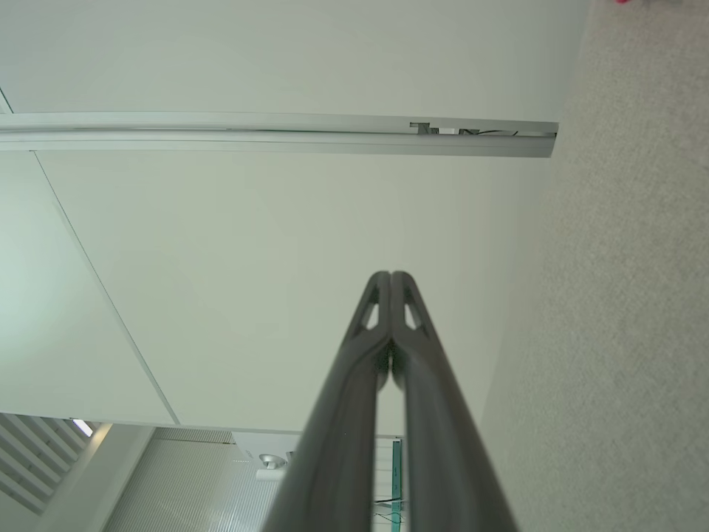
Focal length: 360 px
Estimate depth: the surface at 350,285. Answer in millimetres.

879 mm

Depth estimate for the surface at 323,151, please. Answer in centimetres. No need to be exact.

70 cm

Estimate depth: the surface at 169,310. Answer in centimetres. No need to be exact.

100 cm

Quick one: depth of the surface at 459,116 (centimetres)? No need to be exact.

63 cm

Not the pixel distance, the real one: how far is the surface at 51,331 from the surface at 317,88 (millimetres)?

1033 mm

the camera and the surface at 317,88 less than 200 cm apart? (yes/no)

yes

